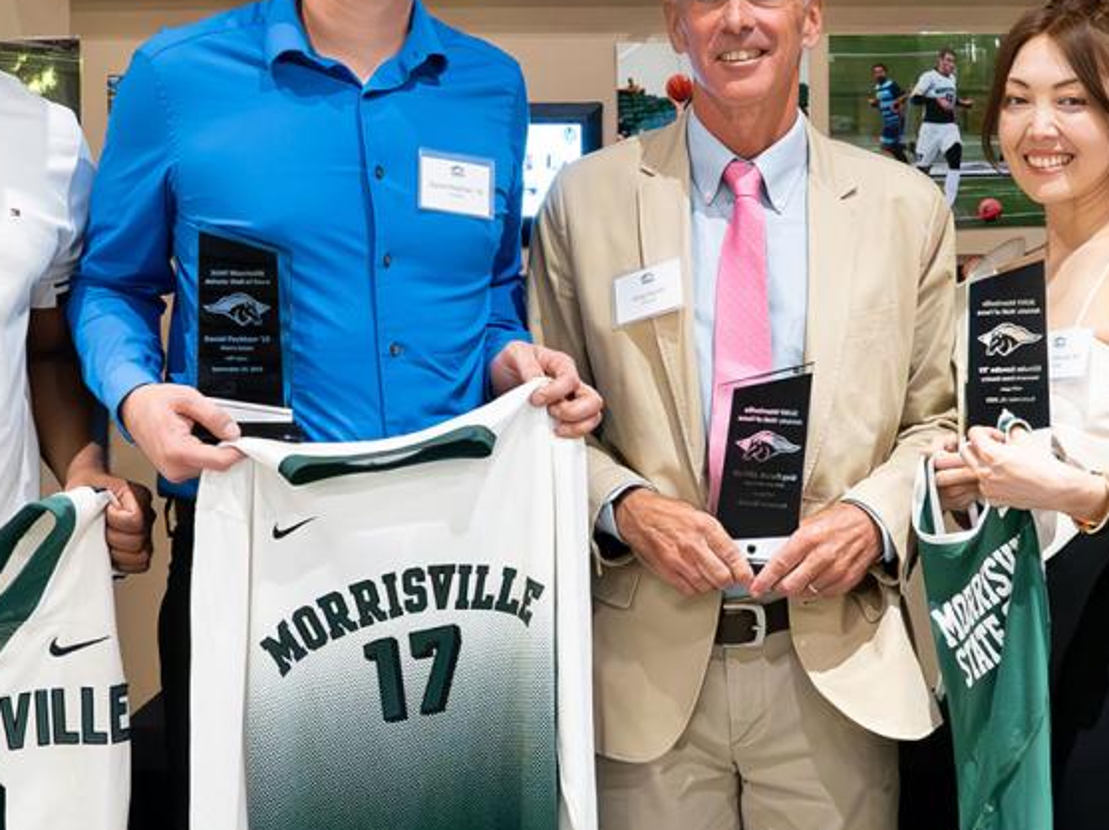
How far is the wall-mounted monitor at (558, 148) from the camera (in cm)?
355.7
